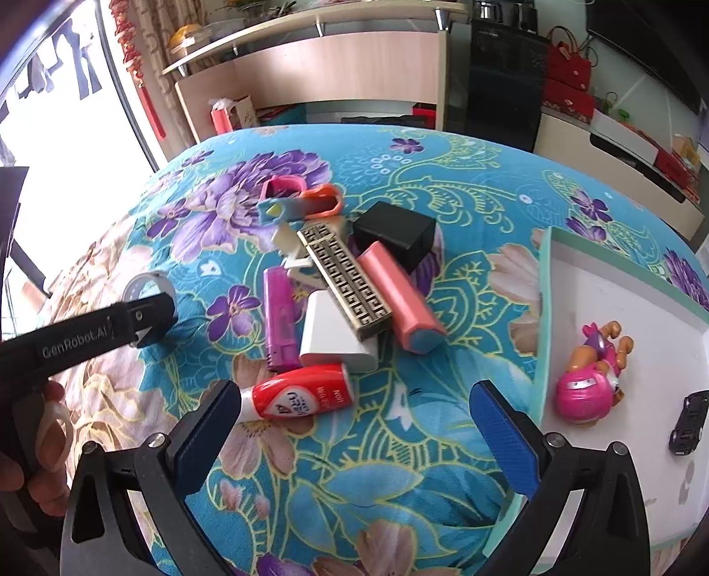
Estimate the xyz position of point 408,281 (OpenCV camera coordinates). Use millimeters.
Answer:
(31, -13, 147)

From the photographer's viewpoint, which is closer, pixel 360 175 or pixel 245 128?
pixel 360 175

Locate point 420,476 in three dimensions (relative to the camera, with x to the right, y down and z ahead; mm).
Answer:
(34, 88, 115)

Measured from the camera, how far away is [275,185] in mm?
266

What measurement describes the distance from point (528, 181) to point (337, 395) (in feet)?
0.99

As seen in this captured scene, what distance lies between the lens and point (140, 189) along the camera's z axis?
0.35m

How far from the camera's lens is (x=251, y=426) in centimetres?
13.9

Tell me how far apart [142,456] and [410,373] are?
0.448 feet

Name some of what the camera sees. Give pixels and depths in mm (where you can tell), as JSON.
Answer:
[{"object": "bottle", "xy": [301, 397], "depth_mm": 128}, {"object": "doll", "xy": [590, 377]}, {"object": "toy car", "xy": [689, 423]}, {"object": "clip", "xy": [306, 204], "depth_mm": 190}, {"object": "case", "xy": [401, 297], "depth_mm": 138}, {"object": "lighter", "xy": [279, 319], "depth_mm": 169}]

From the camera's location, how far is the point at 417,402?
0.457ft

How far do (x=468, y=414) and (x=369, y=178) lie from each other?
234mm

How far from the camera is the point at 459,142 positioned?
11.50 inches

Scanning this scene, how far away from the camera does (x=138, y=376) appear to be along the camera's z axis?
159 millimetres

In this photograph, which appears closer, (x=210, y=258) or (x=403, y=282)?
(x=403, y=282)

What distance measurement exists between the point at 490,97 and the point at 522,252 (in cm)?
107.2

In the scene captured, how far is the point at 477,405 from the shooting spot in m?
0.10

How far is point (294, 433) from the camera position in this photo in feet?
0.45

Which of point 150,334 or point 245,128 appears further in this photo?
point 245,128
